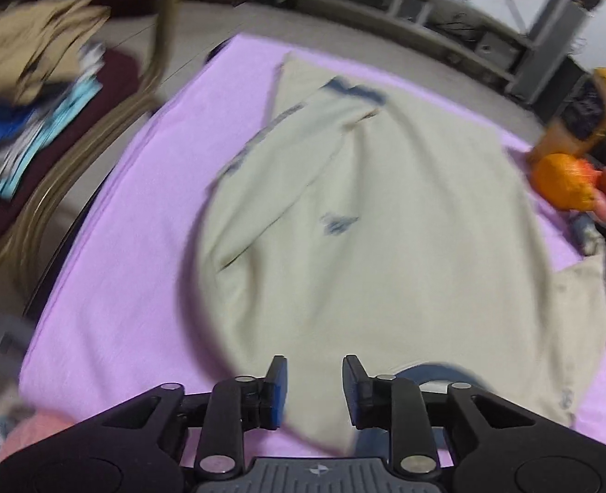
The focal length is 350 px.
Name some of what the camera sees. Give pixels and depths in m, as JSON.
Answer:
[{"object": "purple towel", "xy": [125, 279], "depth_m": 0.234}]

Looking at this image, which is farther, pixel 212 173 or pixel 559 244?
pixel 559 244

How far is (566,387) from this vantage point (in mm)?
260

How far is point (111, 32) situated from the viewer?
4.391ft

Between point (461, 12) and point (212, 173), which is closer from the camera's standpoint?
point (212, 173)

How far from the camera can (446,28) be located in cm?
185.8

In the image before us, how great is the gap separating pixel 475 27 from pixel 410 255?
2.369 metres

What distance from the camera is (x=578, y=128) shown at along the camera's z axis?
0.409 metres

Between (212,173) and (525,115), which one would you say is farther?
(525,115)

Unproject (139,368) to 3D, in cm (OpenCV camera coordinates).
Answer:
(-11.0, 7.7, 19.9)

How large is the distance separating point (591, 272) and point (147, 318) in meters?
0.544

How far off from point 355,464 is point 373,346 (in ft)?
0.638

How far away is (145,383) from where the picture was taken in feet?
0.639

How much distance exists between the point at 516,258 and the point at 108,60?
555 millimetres

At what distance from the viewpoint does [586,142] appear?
0.404 m

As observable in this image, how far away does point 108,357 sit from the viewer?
0.198 m

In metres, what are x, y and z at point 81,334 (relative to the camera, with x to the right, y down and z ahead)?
(-0.158, 0.057, 0.201)

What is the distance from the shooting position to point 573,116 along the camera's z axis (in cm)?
41.7
